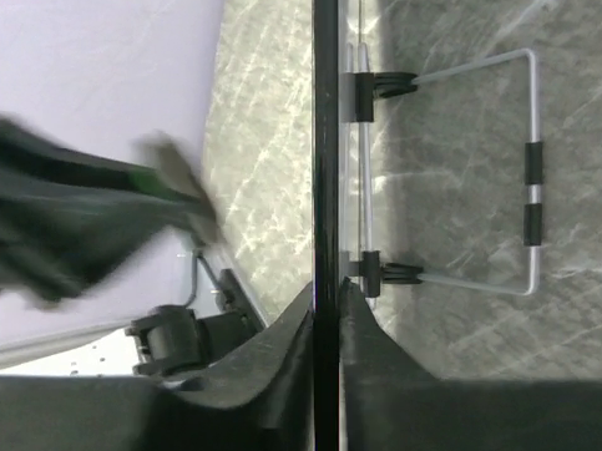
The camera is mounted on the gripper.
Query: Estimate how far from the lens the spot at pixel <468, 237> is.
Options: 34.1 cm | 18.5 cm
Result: 34.1 cm
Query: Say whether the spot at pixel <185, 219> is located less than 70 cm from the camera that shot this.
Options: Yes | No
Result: Yes
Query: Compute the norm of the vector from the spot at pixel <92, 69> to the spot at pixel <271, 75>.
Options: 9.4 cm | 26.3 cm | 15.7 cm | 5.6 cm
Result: 26.3 cm
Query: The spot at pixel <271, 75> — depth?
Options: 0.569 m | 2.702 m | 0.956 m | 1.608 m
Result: 0.569 m
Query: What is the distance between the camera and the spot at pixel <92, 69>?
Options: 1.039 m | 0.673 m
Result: 0.673 m
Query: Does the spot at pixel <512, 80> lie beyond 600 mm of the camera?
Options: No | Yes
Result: No
